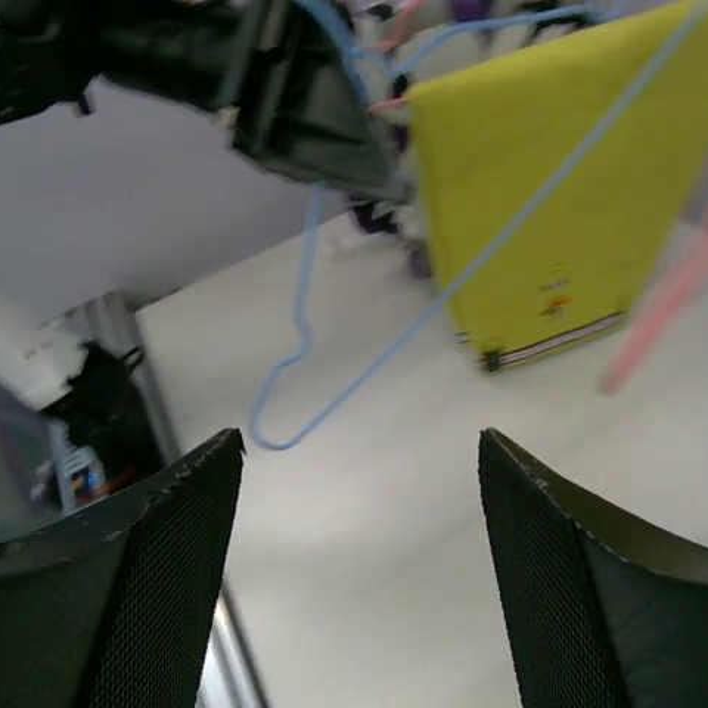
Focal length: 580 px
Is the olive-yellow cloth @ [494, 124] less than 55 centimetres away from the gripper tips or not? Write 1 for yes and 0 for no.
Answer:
1
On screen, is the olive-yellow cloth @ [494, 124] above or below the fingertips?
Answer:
above
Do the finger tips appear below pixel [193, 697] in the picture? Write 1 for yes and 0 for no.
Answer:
0
